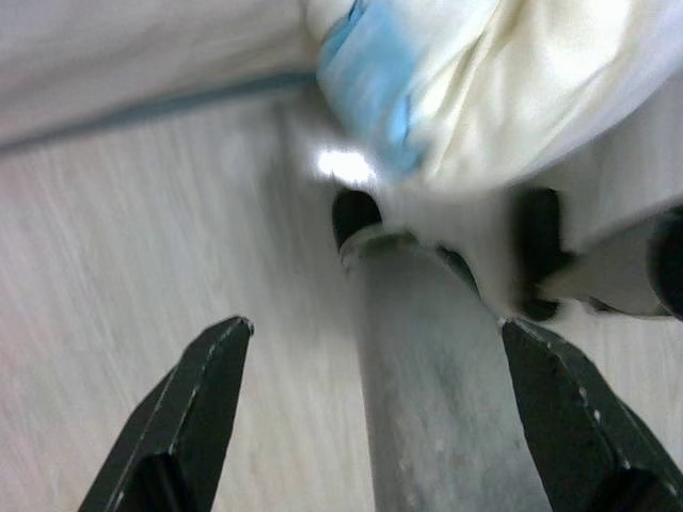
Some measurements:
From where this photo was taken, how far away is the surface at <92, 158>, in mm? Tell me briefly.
Approximately 579mm.
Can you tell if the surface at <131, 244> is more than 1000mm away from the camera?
No
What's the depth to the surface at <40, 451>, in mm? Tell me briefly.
Around 700mm.
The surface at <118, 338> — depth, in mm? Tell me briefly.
About 639mm from the camera.
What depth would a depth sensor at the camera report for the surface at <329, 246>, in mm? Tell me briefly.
Somewhere near 617mm.
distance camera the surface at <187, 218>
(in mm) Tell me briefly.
Depth: 601mm.
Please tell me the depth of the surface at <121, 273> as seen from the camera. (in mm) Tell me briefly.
Somewhere near 617mm.
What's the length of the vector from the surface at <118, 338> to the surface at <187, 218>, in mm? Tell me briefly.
Somewhere around 212mm.
